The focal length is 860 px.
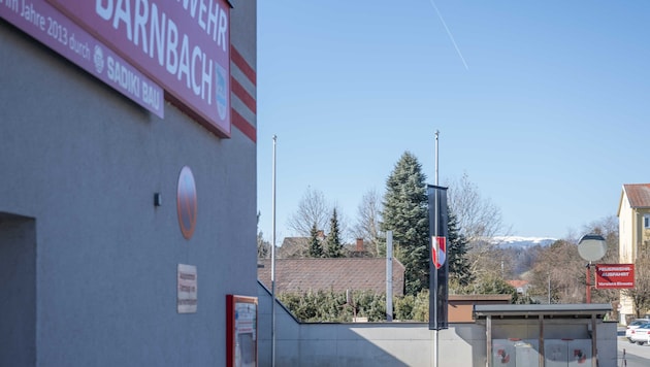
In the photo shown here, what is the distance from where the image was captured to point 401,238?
58594 millimetres

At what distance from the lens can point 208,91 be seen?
10.4m

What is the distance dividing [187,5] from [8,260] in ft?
14.2

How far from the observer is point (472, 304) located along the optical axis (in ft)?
93.1

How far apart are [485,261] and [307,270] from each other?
63.6ft

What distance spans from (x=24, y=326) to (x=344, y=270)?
38980 mm

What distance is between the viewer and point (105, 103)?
754 cm

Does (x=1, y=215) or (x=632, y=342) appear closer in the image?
(x=1, y=215)

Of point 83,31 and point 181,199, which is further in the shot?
point 181,199

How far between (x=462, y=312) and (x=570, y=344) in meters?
5.60

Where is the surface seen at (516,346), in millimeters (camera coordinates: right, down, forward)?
(5158, 4408, 23234)

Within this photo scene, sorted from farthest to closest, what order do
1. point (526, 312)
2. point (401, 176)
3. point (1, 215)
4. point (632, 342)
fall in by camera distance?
point (401, 176) → point (632, 342) → point (526, 312) → point (1, 215)

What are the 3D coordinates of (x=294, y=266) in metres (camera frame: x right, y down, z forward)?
(-1.58, 4.31, 44.78)

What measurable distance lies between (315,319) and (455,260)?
23317mm

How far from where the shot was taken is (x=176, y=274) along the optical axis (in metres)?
9.34

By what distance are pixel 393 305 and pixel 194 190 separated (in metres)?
26.5

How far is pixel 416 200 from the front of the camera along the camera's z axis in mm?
61188

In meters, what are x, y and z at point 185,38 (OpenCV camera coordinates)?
(-1.55, -1.61, 9.56)

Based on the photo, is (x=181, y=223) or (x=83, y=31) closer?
(x=83, y=31)

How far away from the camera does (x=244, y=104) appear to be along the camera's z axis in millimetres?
12508

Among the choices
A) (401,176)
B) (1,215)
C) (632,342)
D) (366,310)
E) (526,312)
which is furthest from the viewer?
(401,176)

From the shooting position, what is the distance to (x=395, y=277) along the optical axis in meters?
47.7

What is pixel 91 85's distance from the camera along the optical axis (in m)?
7.23
